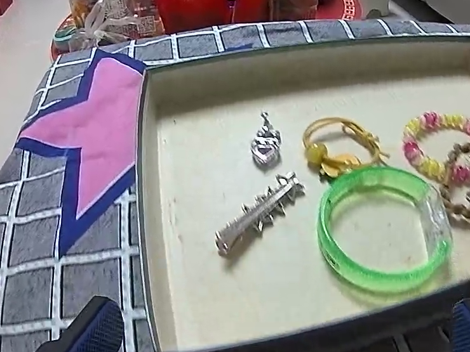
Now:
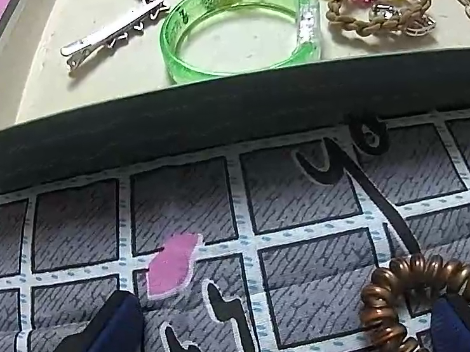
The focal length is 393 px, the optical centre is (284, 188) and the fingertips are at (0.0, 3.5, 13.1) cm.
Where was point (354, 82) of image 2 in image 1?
out of view
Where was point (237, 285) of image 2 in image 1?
out of view
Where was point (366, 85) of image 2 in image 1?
out of view
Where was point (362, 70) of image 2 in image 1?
out of view
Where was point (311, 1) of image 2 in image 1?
[427, 190]
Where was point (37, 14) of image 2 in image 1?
[152, 177]
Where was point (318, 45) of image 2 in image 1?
[449, 243]
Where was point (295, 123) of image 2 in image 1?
[436, 306]
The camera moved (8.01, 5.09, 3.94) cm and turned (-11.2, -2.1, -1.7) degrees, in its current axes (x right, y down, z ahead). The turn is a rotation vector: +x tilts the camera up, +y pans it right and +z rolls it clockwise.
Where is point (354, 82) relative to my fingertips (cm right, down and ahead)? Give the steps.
Match in image 1: out of view, so can't triangulate
Depth by eye ≈ 13.1 cm
Right of the camera ≈ 2.4 cm
Down from the camera ≈ -3.7 cm
From the fingertips = (right, down, depth) - fingertips = (2.4, -3.7, 13.1) - (0.0, 3.5, 13.1) = (2.4, -7.2, 0.0) cm
Would the fingertips close on that exact spot? no
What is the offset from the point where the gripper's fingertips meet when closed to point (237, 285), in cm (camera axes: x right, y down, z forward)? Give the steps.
Match in image 1: out of view, so can't triangulate
Depth by eye ≈ 12.1 cm
Right of the camera = (x - centre x) × depth / focal length = (237 - 284) × 12.1 / 393 = -1.4 cm
Down from the camera = (y - centre y) × depth / focal length = (285 - 188) × 12.1 / 393 = 3.0 cm
From the fingertips = (right, down, depth) - fingertips = (-1.4, 3.0, 12.1) - (0.0, 3.5, 13.1) = (-1.4, -0.5, -1.0) cm
Would the fingertips close on that exact spot? yes
